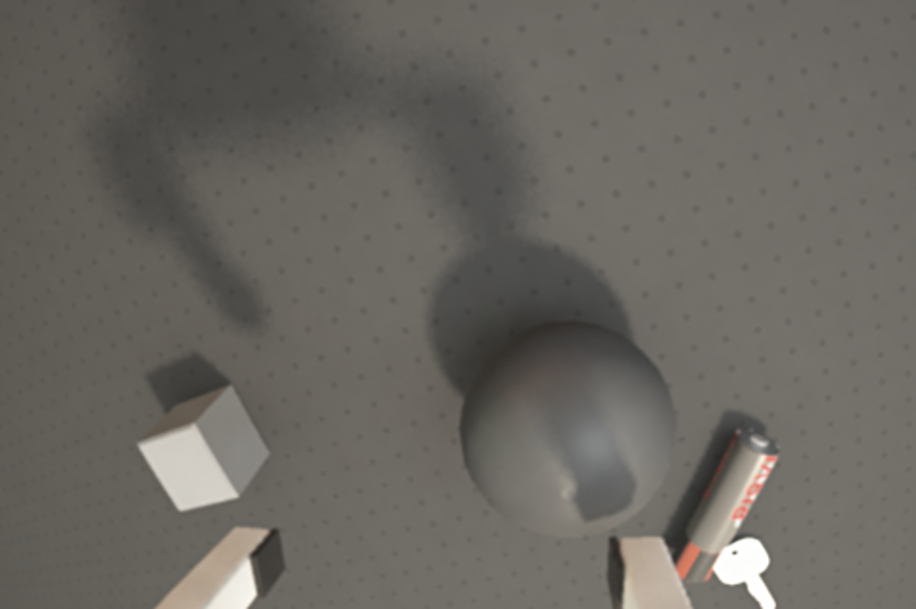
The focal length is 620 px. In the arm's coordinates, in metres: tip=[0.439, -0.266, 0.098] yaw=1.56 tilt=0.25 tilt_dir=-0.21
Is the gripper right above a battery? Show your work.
Battery: pixel (725, 504)
Where the gripper would land: (477, 410)
Offset right in the image ≈ 0.093 m
Offset up in the image ≈ -0.028 m
Image right, in the arm's axes = (cos(yaw), sin(yaw)) = (cos(1.56), sin(1.56)) = (0.011, 1.000)
Image up, in the arm's axes = (-sin(yaw), cos(yaw)) = (-1.000, 0.011)
Move = offset right × image right + offset up × image up = 0.093 × (0.011, 1.000) + (-0.028) × (-1.000, 0.011) = (0.029, 0.093) m
Target = tip + move = (0.439, -0.266) + (0.029, 0.093) = (0.468, -0.173) m
Length of the move = √(0.029² + 0.093²) = 0.097 m
Lined up (within 0.02 m)? 0.097 ≥ 0.02, so no
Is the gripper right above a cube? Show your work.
Cube: pixel (205, 449)
Where the gripper would land: (477, 410)
Offset right in the image ≈ -0.097 m
Offset up in the image ≈ -0.001 m
Image right, in the arm's axes = (cos(yaw), sin(yaw)) = (cos(1.56), sin(1.56)) = (0.011, 1.000)
Image up, in the arm's axes = (-sin(yaw), cos(yaw)) = (-1.000, 0.011)
Move = offset right × image right + offset up × image up = -0.097 × (0.011, 1.000) + (-0.001) × (-1.000, 0.011) = (0.000, -0.097) m
Target = tip + move = (0.439, -0.266) + (0.000, -0.097) = (0.439, -0.363) m
Length of the move = √(0.000² + (-0.097)²) = 0.097 m
Lined up (within 0.02 m)? 0.097 ≥ 0.02, so no
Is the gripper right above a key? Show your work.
Key: pixel (744, 566)
Where the gripper would land: (477, 410)
Offset right in the image ≈ 0.114 m
Offset up in the image ≈ -0.074 m
Image right, in the arm's axes = (cos(yaw), sin(yaw)) = (cos(1.56), sin(1.56)) = (0.011, 1.000)
Image up, in the arm's axes = (-sin(yaw), cos(yaw)) = (-1.000, 0.011)
Move = offset right × image right + offset up × image up = 0.114 × (0.011, 1.000) + (-0.074) × (-1.000, 0.011) = (0.075, 0.113) m
Target = tip + move = (0.439, -0.266) + (0.075, 0.113) = (0.514, -0.153) m
Length of the move = √(0.075² + 0.113²) = 0.136 m
Lined up (within 0.02 m)? 0.136 ≥ 0.02, so no
